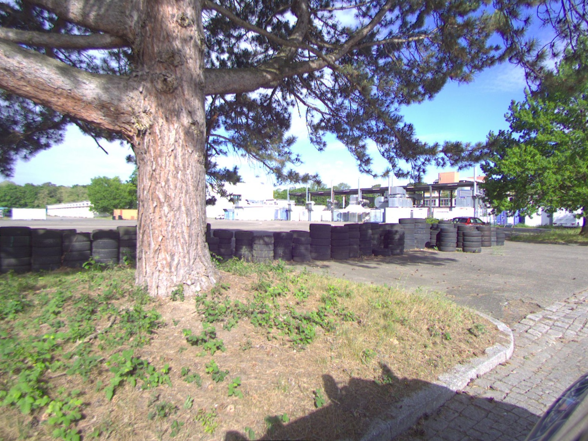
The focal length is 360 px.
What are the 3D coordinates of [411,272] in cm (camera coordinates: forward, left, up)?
(945, -299, -127)

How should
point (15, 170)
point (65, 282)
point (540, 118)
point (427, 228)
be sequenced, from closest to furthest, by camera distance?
point (65, 282), point (15, 170), point (427, 228), point (540, 118)

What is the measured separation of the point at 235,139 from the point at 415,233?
34.9 feet

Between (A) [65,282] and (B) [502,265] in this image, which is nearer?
(A) [65,282]

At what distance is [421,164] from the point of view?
31.9 feet

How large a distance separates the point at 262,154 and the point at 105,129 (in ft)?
11.6

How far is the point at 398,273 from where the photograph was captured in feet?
30.4

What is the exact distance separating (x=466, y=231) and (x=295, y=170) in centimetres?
929

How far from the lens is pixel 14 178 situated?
28.4ft

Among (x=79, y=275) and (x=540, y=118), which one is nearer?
(x=79, y=275)

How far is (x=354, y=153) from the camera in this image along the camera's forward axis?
8.10 meters

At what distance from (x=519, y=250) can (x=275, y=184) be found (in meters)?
12.4

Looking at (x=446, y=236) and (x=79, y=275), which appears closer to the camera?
(x=79, y=275)

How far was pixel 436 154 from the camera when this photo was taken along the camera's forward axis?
30.7 feet

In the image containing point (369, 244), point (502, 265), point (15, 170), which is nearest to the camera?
point (15, 170)

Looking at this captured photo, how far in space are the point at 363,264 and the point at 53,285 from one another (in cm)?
769

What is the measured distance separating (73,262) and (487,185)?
75.3 feet

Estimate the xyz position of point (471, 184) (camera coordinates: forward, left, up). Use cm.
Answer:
(6494, -3081, 602)

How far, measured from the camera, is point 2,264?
315 inches

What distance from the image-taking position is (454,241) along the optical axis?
1493 cm

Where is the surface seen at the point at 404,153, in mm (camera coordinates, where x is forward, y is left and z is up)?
(9882, -2962, 1730)

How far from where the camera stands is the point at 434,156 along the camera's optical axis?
9.41 m

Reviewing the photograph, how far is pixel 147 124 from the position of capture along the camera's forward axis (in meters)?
4.26
